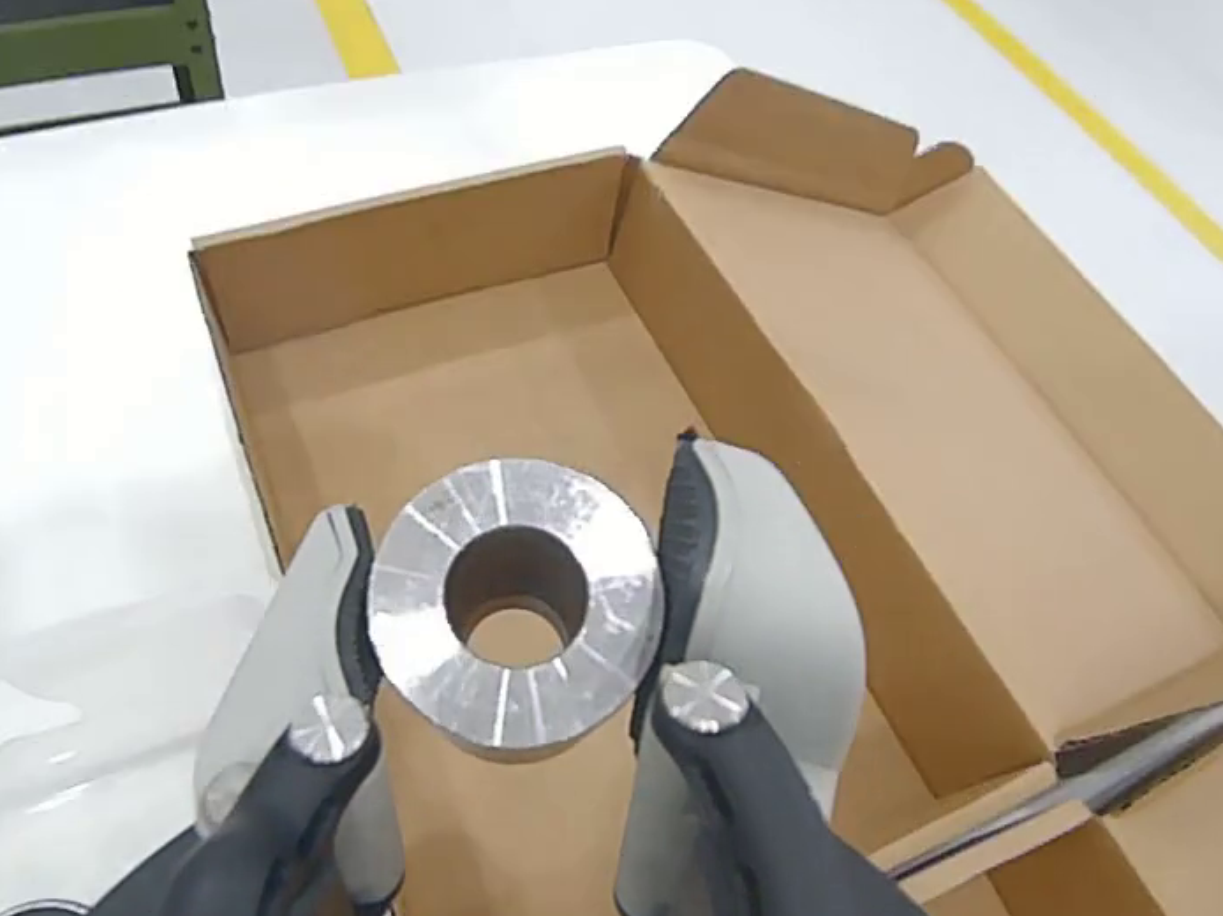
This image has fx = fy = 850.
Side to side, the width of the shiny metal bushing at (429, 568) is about 1.6 in.
